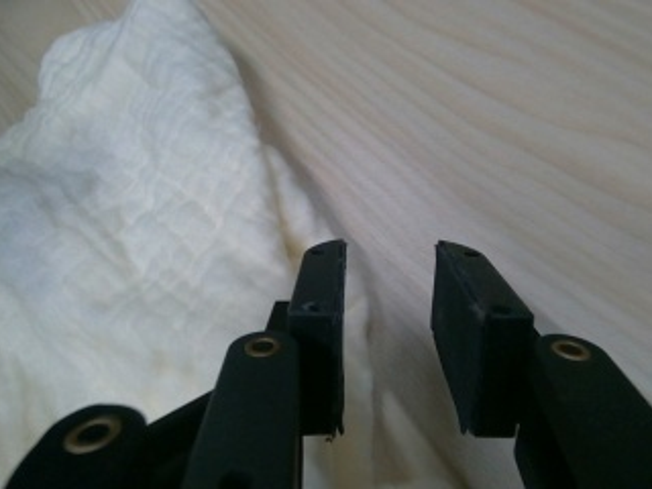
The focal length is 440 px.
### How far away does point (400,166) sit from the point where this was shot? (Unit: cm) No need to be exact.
15 centimetres

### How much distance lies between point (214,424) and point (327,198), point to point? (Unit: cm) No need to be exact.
10 centimetres

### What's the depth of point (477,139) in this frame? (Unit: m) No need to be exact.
0.15 metres

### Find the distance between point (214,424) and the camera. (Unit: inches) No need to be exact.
2 inches

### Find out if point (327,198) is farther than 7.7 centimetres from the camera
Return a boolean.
true

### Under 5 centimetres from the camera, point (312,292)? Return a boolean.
false

